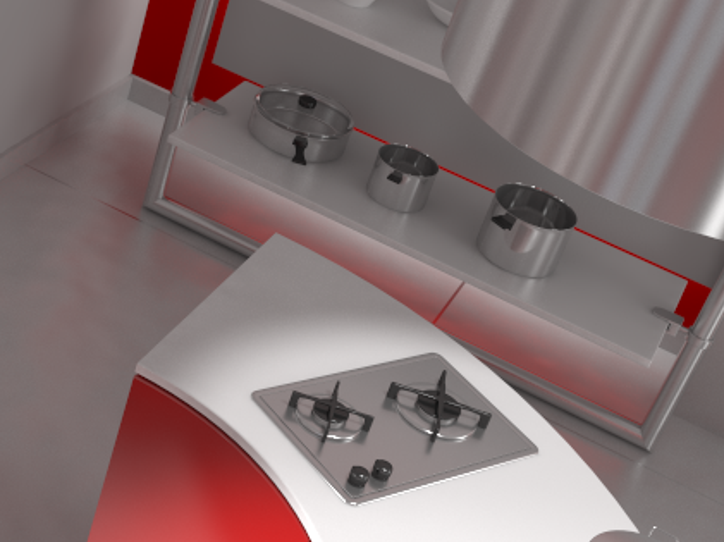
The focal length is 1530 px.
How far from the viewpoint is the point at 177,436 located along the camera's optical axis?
8.61ft

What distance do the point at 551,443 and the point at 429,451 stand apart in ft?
0.88

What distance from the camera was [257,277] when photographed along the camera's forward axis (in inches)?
116

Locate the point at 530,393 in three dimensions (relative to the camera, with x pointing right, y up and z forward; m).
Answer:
(0.49, -0.36, 4.55)

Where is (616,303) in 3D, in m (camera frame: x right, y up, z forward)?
(0.70, -0.09, 4.31)

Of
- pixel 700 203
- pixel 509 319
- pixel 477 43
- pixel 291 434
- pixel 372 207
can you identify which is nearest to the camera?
pixel 700 203

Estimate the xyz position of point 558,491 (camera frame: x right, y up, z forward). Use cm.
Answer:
(34, -38, 268)

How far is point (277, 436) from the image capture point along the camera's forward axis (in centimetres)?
256

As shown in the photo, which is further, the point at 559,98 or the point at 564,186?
the point at 564,186

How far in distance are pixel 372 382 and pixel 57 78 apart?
238 centimetres

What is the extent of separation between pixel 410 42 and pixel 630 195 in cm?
229

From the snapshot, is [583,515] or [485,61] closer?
[485,61]

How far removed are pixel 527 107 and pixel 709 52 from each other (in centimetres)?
23

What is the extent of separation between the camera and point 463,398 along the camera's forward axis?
2.82m

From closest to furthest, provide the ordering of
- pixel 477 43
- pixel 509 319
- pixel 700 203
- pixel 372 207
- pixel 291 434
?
pixel 700 203, pixel 477 43, pixel 291 434, pixel 372 207, pixel 509 319

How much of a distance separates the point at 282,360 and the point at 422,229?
64.4 inches

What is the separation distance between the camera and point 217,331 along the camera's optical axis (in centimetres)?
276

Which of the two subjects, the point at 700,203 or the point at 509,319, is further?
the point at 509,319

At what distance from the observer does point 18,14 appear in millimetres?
4328

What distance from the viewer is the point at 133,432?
267 cm

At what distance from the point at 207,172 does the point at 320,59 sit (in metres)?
0.62

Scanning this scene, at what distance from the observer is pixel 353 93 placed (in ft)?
15.6

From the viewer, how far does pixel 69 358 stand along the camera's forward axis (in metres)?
4.02
